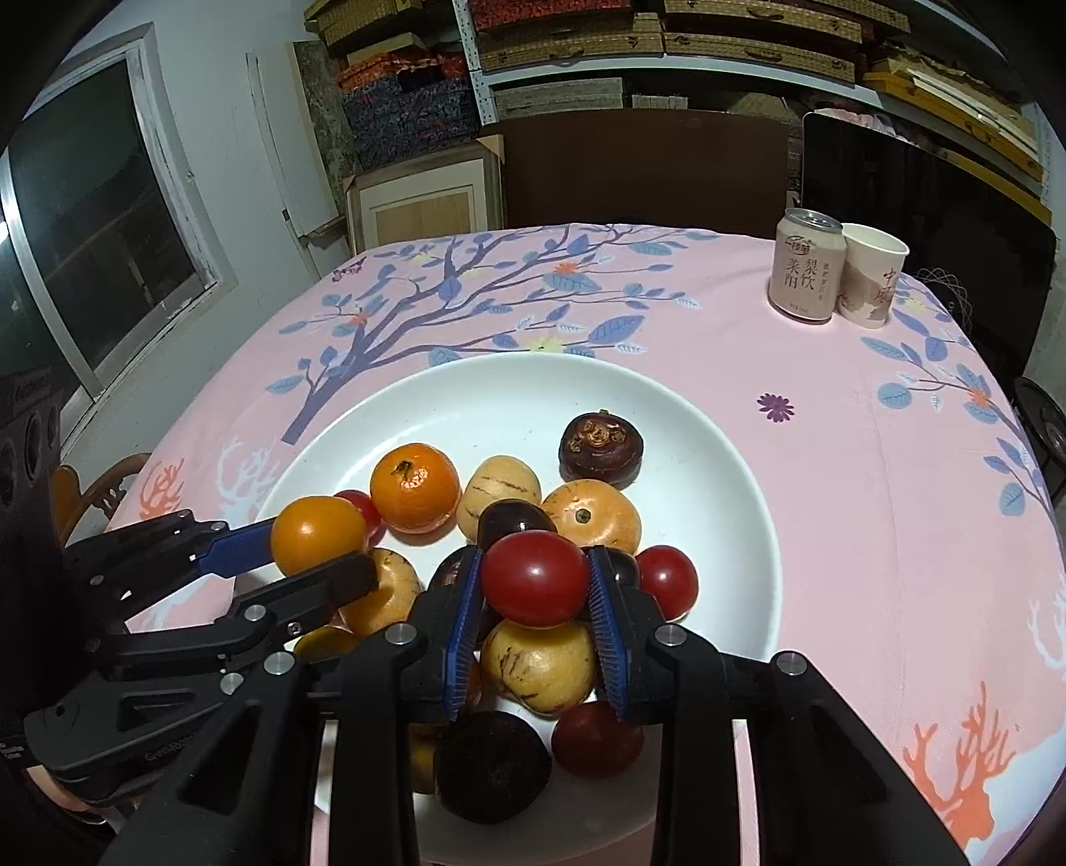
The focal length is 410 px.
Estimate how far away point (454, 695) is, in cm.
6.9
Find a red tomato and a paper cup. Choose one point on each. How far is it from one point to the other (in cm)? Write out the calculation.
Red tomato: at (534, 575), depth ~ 10.5 cm
Paper cup: at (867, 284), depth ~ 24.5 cm
Gap in the image plane ~ 33.8 cm
Depth gap = 24.5 - 10.5 = 14.0 cm
Distance = sqrt(gap in the image plane**2 + depth gap**2) = sqrt(33.8**2 + 14.0**2) = 36.6 cm
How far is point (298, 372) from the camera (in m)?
0.35
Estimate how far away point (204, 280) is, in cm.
94.1
